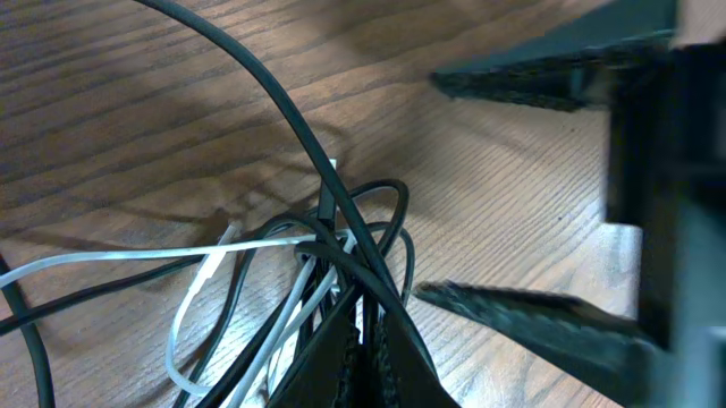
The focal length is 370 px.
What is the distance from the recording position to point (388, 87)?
22.8 cm

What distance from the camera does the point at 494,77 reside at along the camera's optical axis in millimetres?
136

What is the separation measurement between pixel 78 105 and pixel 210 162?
0.196ft

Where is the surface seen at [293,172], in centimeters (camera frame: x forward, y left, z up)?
(20.2, 4.0, 1.7)

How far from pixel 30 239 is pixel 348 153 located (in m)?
0.153

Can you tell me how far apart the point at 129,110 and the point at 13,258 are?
0.079 metres

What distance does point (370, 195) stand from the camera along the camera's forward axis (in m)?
0.220

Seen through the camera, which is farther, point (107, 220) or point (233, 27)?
point (233, 27)

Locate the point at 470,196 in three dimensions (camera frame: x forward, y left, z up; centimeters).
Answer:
(25.1, -7.1, 0.5)

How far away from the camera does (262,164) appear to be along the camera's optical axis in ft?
0.641

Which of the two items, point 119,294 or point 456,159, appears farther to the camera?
point 456,159

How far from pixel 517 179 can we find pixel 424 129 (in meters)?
0.085

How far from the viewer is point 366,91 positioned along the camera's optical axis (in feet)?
0.728

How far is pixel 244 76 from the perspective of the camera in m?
0.193

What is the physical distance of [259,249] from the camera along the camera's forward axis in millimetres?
193

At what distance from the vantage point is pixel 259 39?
0.197 metres

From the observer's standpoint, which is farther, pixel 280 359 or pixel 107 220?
pixel 280 359
